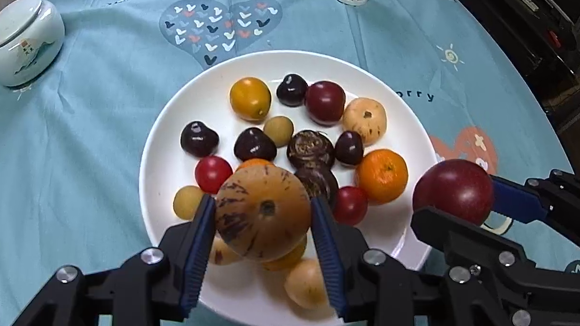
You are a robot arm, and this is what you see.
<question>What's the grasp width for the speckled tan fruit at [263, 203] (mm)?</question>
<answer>approx. 39 mm</answer>
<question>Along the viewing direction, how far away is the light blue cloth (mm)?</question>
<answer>approx. 262 mm</answer>
